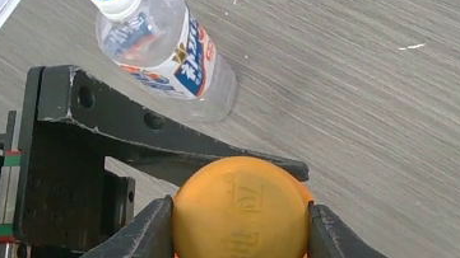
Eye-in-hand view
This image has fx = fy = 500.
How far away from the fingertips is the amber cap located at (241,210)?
about 1.7 cm
